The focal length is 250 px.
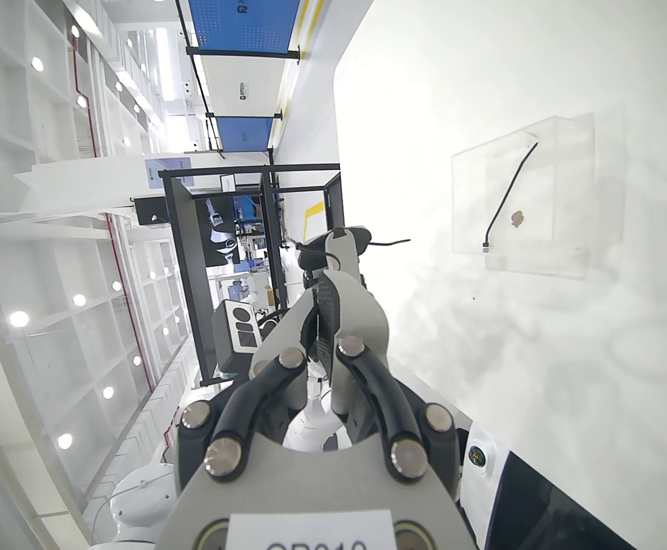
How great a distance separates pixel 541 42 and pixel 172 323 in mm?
5926

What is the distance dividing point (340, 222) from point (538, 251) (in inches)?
38.69

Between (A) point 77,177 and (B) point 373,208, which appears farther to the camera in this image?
(A) point 77,177

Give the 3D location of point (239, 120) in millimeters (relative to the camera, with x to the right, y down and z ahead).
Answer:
(-1493, -2605, 4020)

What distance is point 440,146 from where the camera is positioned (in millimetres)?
298

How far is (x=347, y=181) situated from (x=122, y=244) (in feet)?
15.107

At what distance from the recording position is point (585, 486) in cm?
18.6

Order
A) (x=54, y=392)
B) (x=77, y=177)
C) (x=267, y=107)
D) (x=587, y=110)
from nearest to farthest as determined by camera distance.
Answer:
(x=587, y=110) → (x=54, y=392) → (x=77, y=177) → (x=267, y=107)

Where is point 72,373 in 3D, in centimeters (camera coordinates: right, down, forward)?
(-307.2, 114.0, 282.0)

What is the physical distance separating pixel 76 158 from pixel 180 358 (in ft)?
11.637

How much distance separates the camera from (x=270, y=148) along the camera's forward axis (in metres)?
4.815

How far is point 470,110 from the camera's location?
0.250 meters

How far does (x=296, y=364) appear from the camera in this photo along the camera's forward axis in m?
0.082

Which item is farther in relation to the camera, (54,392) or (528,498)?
(54,392)

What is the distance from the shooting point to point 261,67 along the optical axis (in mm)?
2957

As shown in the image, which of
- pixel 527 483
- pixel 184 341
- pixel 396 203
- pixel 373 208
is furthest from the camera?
pixel 184 341

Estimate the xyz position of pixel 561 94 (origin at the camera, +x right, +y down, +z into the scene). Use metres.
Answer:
(0.177, -0.141, 0.170)

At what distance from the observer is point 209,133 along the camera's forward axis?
4.455 m

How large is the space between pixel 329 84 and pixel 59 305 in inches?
151.35

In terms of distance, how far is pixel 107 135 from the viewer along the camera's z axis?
11.318ft

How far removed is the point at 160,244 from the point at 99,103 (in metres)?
2.452

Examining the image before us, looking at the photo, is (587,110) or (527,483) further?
(527,483)

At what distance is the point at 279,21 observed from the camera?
7.057 ft
